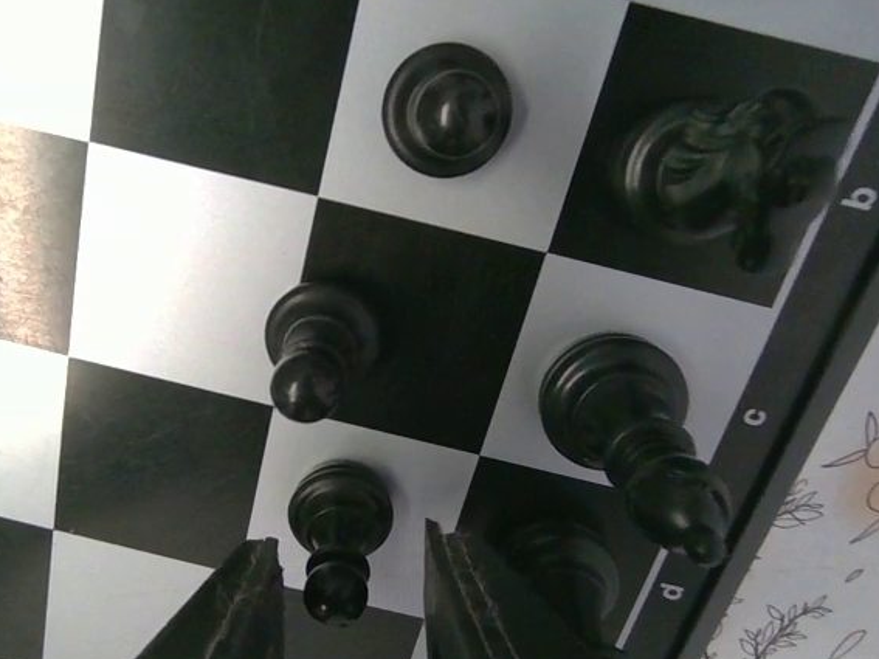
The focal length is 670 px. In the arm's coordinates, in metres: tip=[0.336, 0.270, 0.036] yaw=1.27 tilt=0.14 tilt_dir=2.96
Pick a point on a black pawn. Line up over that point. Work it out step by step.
Black pawn: pixel (340, 523)
Going straight down, the gripper lands at: (366, 574)
Offset right in the picture ≈ -0.003 m
Offset up in the picture ≈ 0.006 m
Picture right, in the arm's axes = (cos(yaw), sin(yaw)) = (cos(1.27), sin(1.27)) = (0.296, 0.955)
Picture up, in the arm's axes = (-sin(yaw), cos(yaw)) = (-0.955, 0.296)
Move = offset right × picture right + offset up × picture up = -0.003 × (0.296, 0.955) + 0.006 × (-0.955, 0.296) = (-0.007, -0.001) m
Target = tip + move = (0.336, 0.270) + (-0.007, -0.001) = (0.329, 0.269) m
Length of the move = √((-0.007)² + (-0.001)²) = 0.007 m
Lined up already (within 0.02 m)? 0.007 < 0.02, so yes
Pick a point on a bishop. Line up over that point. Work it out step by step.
Bishop: pixel (623, 410)
Going straight down, the gripper lands at: (366, 574)
Offset right in the picture ≈ 0.032 m
Offset up in the picture ≈ 0.028 m
Picture right, in the arm's axes = (cos(yaw), sin(yaw)) = (cos(1.27), sin(1.27)) = (0.296, 0.955)
Picture up, in the arm's axes = (-sin(yaw), cos(yaw)) = (-0.955, 0.296)
Move = offset right × picture right + offset up × picture up = 0.032 × (0.296, 0.955) + 0.028 × (-0.955, 0.296) = (-0.017, 0.039) m
Target = tip + move = (0.336, 0.270) + (-0.017, 0.039) = (0.319, 0.309) m
Length of the move = √((-0.017)² + 0.039²) = 0.043 m
Lined up already (within 0.02 m)? 0.043 ≥ 0.02, so no
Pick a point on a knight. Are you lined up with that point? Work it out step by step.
Knight: pixel (703, 163)
Going straight down, the gripper lands at: (366, 574)
Offset right in the picture ≈ 0.037 m
Offset up in the picture ≈ 0.056 m
Picture right, in the arm's axes = (cos(yaw), sin(yaw)) = (cos(1.27), sin(1.27)) = (0.296, 0.955)
Picture up, in the arm's axes = (-sin(yaw), cos(yaw)) = (-0.955, 0.296)
Move = offset right × picture right + offset up × picture up = 0.037 × (0.296, 0.955) + 0.056 × (-0.955, 0.296) = (-0.043, 0.052) m
Target = tip + move = (0.336, 0.270) + (-0.043, 0.052) = (0.293, 0.322) m
Length of the move = √((-0.043)² + 0.052²) = 0.067 m
Lined up (within 0.02 m)? 0.067 ≥ 0.02, so no
